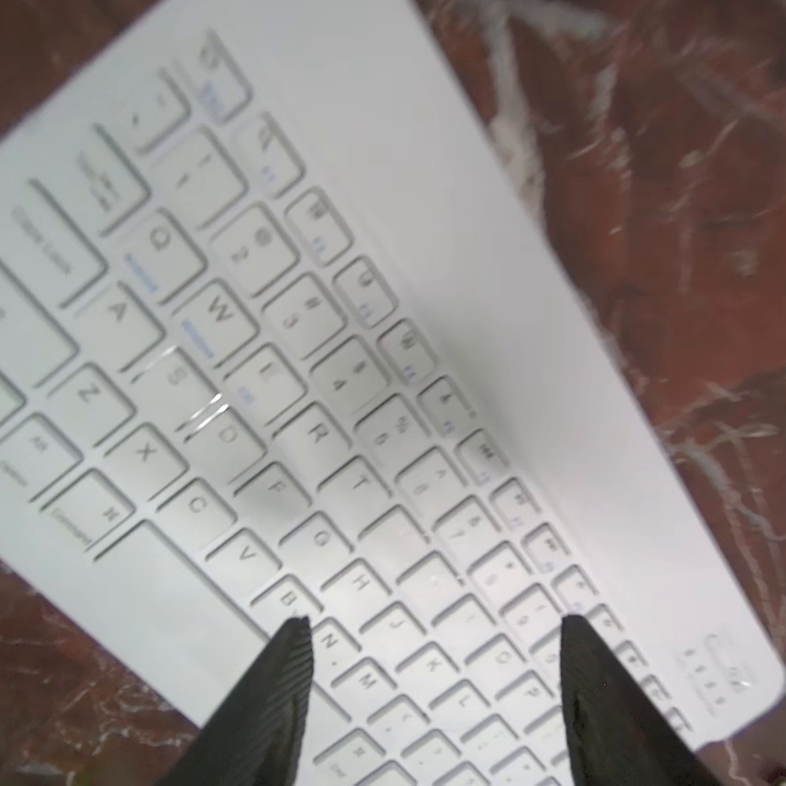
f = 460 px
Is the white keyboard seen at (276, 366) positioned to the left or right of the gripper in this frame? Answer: Left.
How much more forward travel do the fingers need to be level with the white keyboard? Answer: 3.5 cm.
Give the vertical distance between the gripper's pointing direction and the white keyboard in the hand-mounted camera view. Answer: Up 4.1 cm.
